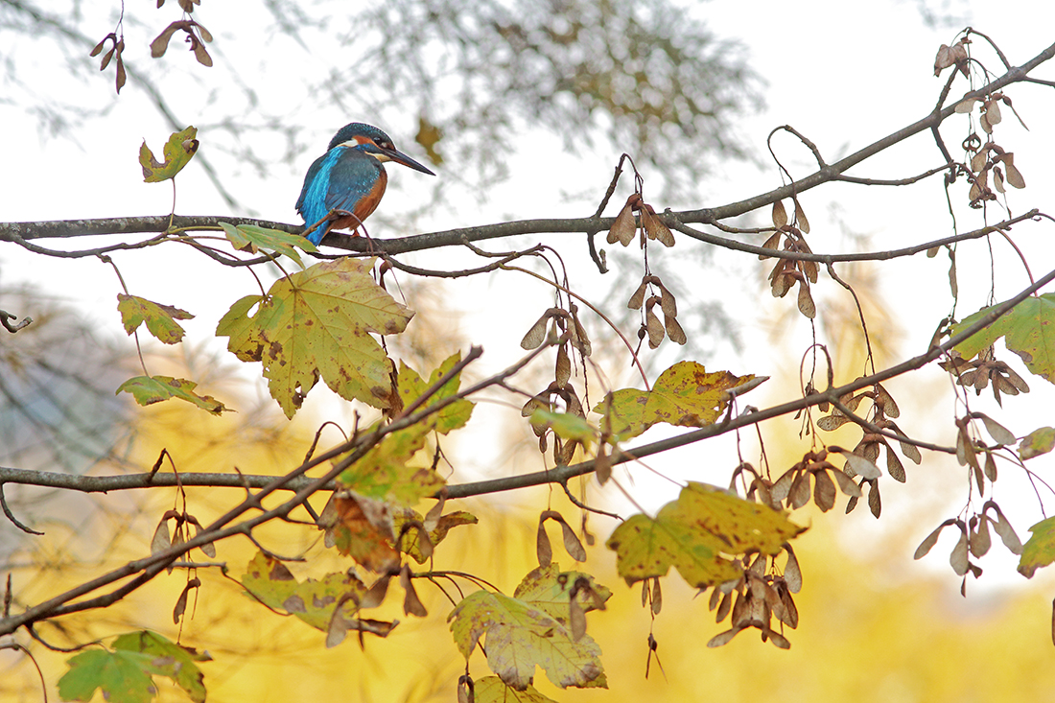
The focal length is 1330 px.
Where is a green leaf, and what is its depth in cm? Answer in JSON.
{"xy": [319, 334], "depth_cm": 88.7}
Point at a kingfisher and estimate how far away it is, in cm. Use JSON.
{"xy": [349, 178], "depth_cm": 121.6}
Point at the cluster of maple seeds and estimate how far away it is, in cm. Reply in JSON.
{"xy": [560, 384], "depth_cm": 90.4}
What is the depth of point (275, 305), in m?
0.907
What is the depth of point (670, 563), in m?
0.727
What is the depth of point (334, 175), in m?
1.209
